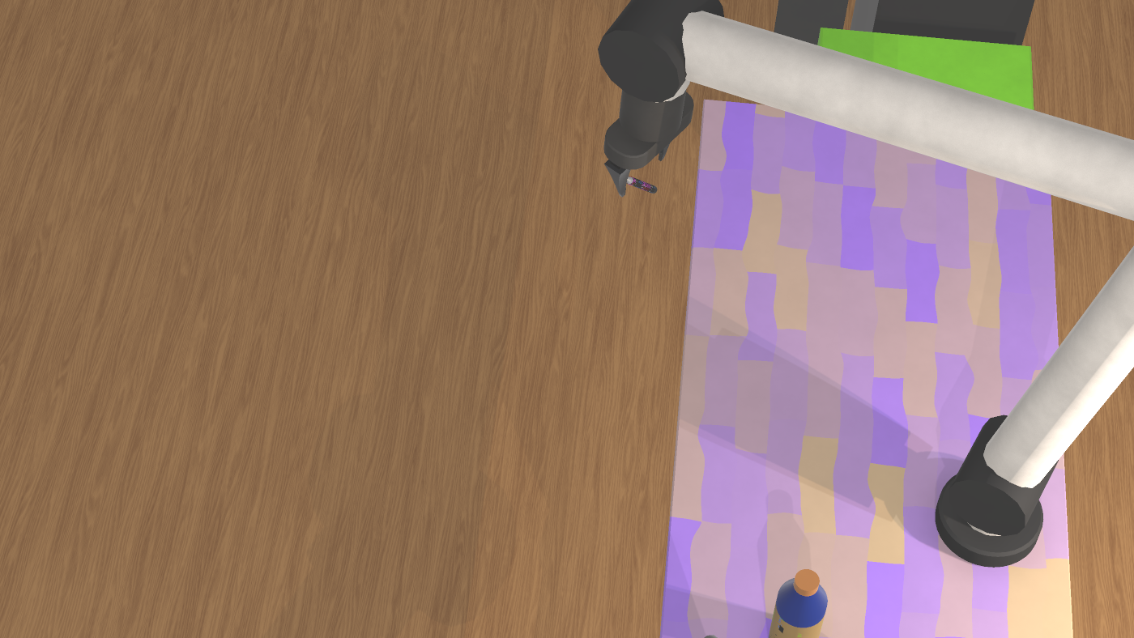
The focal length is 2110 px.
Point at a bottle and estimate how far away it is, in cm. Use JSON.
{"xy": [799, 607], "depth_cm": 254.6}
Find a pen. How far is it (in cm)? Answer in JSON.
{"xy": [641, 185], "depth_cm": 261.6}
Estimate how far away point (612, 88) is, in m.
4.064
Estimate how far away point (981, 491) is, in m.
2.626
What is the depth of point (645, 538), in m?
3.470
